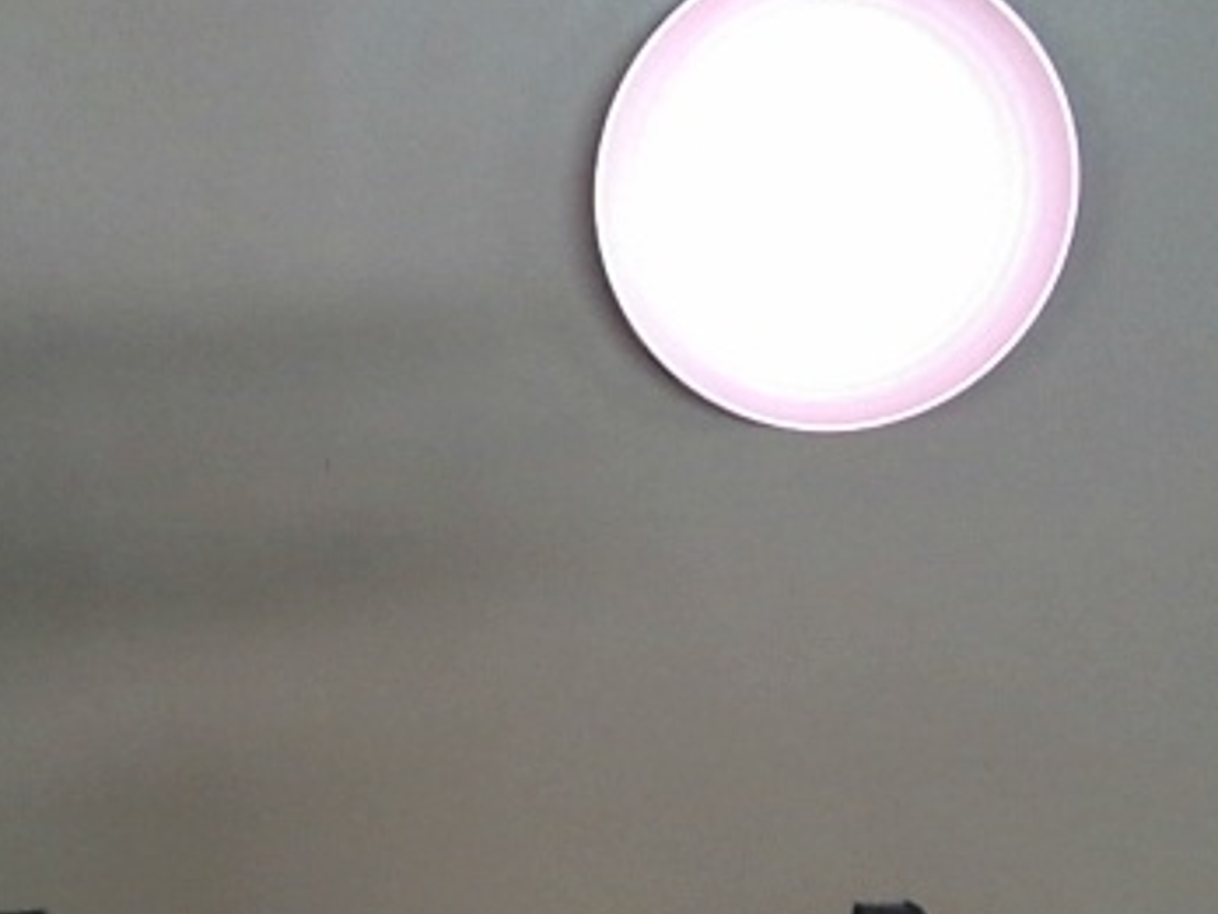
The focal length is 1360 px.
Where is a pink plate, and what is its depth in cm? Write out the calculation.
Location: (834, 183)
Edge pixels: (660, 363), (1012, 11)
Size in pixels = sqrt((1012 - 660)**2 + (363 - 11)**2) = 498 px
Physical size ~ 19.9 cm
Distance = focal length * physical size / size in pixels = 1360 * 19.9 / 498 = 54.3 cm
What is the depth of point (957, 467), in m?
0.599
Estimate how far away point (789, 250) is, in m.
0.571
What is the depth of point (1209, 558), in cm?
60.7
